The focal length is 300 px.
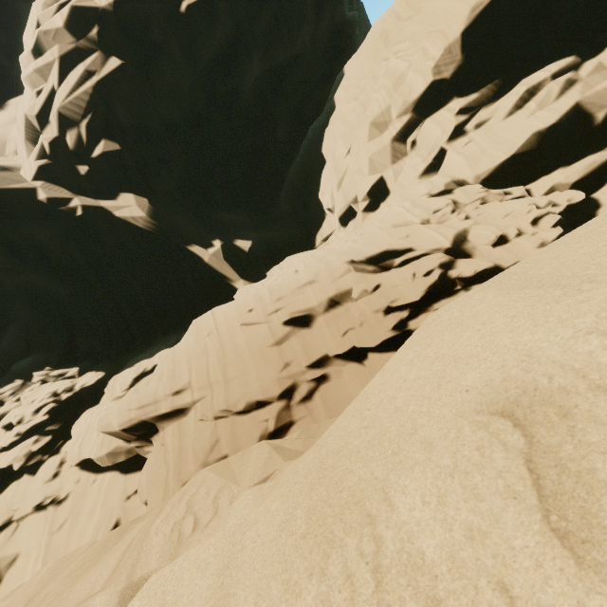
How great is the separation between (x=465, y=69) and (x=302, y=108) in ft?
54.0

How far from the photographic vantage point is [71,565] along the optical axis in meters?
6.46

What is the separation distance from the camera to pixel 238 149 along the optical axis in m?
24.2

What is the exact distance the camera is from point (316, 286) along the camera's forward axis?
11.8 meters

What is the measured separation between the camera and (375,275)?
10945 mm

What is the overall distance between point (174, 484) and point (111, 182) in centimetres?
1926

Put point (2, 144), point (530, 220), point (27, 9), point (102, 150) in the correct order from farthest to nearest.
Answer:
point (27, 9), point (2, 144), point (102, 150), point (530, 220)

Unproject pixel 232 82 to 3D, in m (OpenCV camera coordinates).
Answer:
(-5.29, -16.52, 22.73)

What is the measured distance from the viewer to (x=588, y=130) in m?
11.7

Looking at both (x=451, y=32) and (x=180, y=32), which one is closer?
(x=451, y=32)

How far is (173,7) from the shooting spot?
20.2 m

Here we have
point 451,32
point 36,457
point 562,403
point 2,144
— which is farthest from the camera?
point 2,144

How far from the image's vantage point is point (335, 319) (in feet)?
37.7

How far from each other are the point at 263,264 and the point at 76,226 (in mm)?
11552

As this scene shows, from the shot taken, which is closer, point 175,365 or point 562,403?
point 562,403

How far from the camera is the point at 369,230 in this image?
41.2 ft

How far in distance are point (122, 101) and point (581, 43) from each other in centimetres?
2475

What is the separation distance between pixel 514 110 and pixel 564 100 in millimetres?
1699

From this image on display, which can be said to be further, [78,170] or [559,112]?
[78,170]

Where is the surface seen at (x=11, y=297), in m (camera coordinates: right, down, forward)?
(-19.55, -0.41, 20.34)

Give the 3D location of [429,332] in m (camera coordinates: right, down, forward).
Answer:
(0.52, 0.12, 1.25)

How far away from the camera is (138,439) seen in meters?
12.1

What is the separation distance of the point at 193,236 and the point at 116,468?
517 inches
